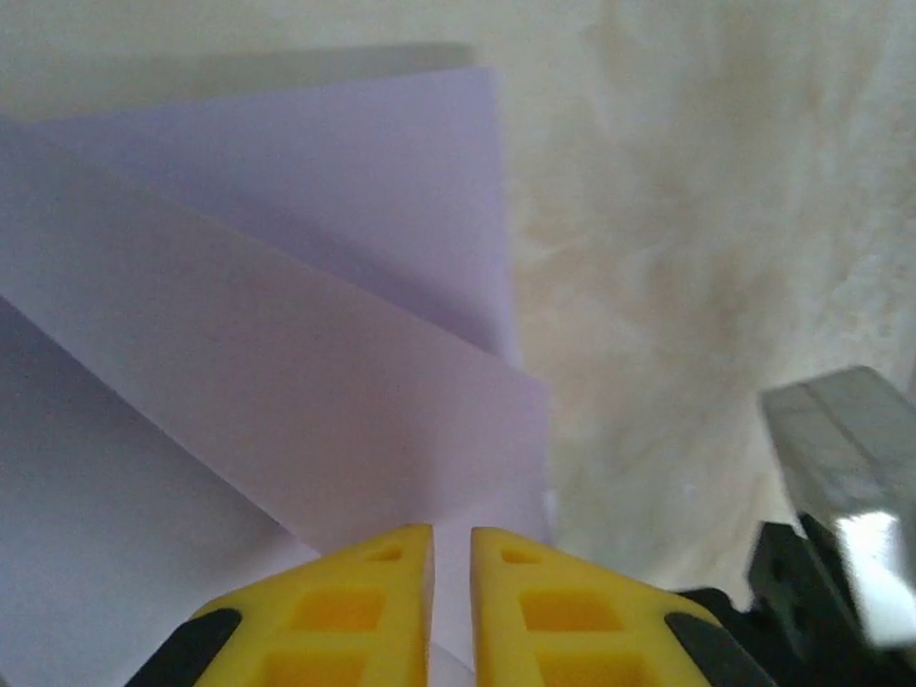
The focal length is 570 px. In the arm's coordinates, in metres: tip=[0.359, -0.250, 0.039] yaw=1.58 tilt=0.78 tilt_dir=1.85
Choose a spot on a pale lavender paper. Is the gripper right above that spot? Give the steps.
Pale lavender paper: pixel (369, 179)
Where the gripper would land: (385, 510)
Offset right in the picture ≈ 0.000 m
Offset up in the picture ≈ 0.060 m
Picture right, in the arm's axes = (cos(yaw), sin(yaw)) = (cos(1.58), sin(1.58)) = (-0.009, 1.000)
Picture up, in the arm's axes = (-sin(yaw), cos(yaw)) = (-1.000, -0.009)
Move = offset right * picture right + offset up * picture up = 0.000 * (-0.009, 1.000) + 0.060 * (-1.000, -0.009) = (-0.060, -0.001) m
New position = tip + move = (0.359, -0.250) + (-0.060, -0.001) = (0.299, -0.251) m
Length of the move = sqrt((-0.060)^2 + (-0.001)^2) = 0.060 m
Lined up (within 0.02 m)? 0.060 >= 0.02, so no
